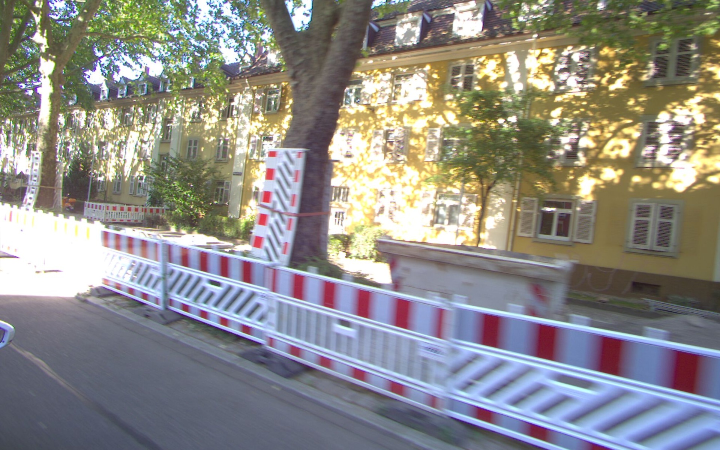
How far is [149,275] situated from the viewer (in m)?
6.79

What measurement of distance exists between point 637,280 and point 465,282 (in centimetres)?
1301

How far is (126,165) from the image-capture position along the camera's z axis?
106 feet

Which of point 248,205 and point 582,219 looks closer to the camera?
point 582,219

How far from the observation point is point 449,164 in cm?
1360

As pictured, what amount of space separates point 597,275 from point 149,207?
27962mm

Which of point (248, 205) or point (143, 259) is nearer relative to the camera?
point (143, 259)

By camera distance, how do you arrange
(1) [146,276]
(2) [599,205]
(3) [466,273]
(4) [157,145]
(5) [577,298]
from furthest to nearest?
(4) [157,145], (2) [599,205], (5) [577,298], (1) [146,276], (3) [466,273]

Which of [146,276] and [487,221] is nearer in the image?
[146,276]

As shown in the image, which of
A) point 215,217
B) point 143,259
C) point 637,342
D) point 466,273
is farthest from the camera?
point 215,217

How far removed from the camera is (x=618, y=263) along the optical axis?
1359 centimetres

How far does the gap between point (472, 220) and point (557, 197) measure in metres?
3.43

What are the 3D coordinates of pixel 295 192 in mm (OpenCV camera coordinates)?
(-1119, -701, 6258)

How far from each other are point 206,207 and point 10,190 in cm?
3277

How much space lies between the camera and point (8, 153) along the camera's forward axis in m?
46.2

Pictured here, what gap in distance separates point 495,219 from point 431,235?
293 cm

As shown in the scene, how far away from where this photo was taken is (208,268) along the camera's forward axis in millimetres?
4676

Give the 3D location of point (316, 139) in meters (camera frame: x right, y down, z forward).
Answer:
(-0.77, -1.58, 6.32)

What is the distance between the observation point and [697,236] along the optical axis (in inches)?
494

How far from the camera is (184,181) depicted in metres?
22.7

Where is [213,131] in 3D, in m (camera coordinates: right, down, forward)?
(-10.67, -7.21, 26.68)

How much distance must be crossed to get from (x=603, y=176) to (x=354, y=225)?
11142mm

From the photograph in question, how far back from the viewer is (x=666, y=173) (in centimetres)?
1305
